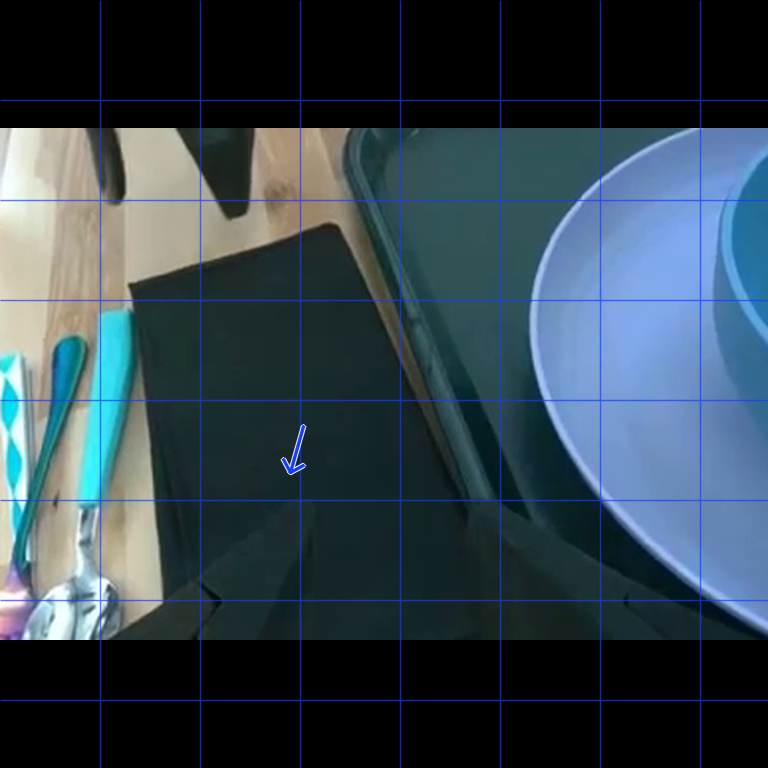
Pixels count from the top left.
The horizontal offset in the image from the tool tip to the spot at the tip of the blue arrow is 2.7 cm to the left.
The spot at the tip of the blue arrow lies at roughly 27.8 cm from the camera.
